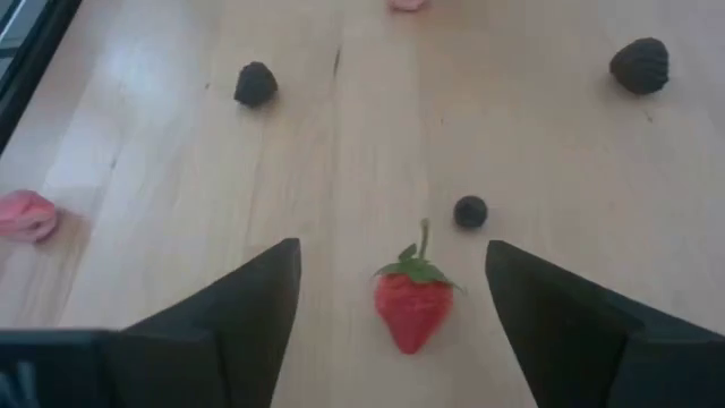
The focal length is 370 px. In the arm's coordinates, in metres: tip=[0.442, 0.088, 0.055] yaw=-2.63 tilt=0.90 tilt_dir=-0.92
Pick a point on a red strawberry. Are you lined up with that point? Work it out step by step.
Red strawberry: at (414, 308)
Where the gripper would land if it went straight down: (406, 297)
Gap right in the picture ≈ 0.003 m
Gap up in the picture ≈ -0.004 m
Picture right, in the arm's axes = (cos(yaw), sin(yaw)) = (cos(-2.63), sin(-2.63)) = (-0.872, -0.490)
Picture up, in the arm's axes = (-sin(yaw), cos(yaw)) = (0.490, -0.872)
Move = gap right × picture right + gap up × picture up = 0.003 × (-0.872, -0.490) + (-0.004) × (0.490, -0.872) = (-0.005, 0.002) m
Target = tip + move = (0.442, 0.088) + (-0.005, 0.002) = (0.437, 0.090) m
Distance to move = √((-0.005)² + 0.002²) = 0.005 m
Lined up (within 0.02 m)? 0.005 < 0.02, so yes
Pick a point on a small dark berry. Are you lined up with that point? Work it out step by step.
Small dark berry: at (470, 212)
Where the gripper would land if it went straight down: (406, 297)
Gap right in the picture ≈ 0.029 m
Gap up in the picture ≈ 0.042 m
Picture right, in the arm's axes = (cos(yaw), sin(yaw)) = (cos(-2.63), sin(-2.63)) = (-0.872, -0.490)
Picture up, in the arm's axes = (-sin(yaw), cos(yaw)) = (0.490, -0.872)
Move = gap right × picture right + gap up × picture up = 0.029 × (-0.872, -0.490) + 0.042 × (0.490, -0.872) = (-0.005, -0.051) m
Target = tip + move = (0.442, 0.088) + (-0.005, -0.051) = (0.437, 0.037) m
Distance to move = √((-0.005)² + (-0.051)²) = 0.051 m
Lined up (within 0.02 m)? 0.051 ≥ 0.02, so no
